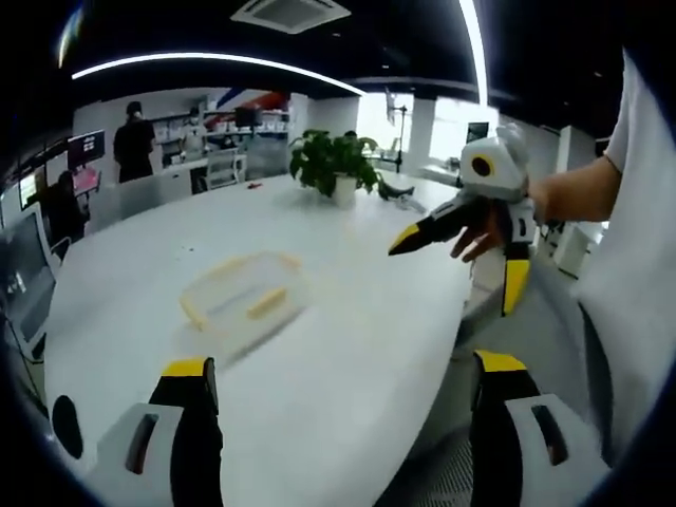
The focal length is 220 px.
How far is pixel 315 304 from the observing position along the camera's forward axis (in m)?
0.36

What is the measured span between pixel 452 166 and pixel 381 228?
4965 mm

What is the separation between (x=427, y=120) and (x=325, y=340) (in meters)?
6.06

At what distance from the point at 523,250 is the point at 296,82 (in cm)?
638.9

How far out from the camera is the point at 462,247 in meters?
0.27

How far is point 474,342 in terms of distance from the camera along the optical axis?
1.023 feet

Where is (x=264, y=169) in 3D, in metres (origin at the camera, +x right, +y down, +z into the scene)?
(-0.985, -1.057, 2.542)

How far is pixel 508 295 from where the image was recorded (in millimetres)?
138

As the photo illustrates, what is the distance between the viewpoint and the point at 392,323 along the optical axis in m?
0.34

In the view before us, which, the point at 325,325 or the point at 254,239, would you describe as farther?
the point at 254,239

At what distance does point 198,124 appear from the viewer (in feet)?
11.18

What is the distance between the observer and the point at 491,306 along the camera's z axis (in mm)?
307

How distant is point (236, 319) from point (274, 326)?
0.199 feet

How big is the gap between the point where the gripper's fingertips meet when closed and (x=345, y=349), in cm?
18.4

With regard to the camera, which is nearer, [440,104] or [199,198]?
[199,198]

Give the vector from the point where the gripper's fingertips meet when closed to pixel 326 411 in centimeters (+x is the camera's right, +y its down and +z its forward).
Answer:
(-1.6, 12.6, 8.1)

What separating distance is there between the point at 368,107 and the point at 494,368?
6.43 m

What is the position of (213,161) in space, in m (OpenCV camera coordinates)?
(-1.676, -1.204, 2.368)

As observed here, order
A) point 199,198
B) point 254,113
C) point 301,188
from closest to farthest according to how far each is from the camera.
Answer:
point 199,198
point 301,188
point 254,113

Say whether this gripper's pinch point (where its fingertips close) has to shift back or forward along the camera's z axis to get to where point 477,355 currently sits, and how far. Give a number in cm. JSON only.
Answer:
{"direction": "back", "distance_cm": 3.1}

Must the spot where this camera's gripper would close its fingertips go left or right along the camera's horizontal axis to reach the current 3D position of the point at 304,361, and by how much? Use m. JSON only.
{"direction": "left", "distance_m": 0.048}

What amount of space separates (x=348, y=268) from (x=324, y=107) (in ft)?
21.91

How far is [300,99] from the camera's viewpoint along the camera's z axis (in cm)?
524.6

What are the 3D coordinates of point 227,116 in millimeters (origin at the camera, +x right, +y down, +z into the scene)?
(-2667, -3164, 3937)

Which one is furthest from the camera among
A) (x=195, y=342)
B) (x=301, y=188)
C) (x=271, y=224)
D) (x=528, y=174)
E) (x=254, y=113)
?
(x=254, y=113)

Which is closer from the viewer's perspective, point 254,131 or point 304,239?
point 304,239

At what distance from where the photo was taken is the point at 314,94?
5457 millimetres
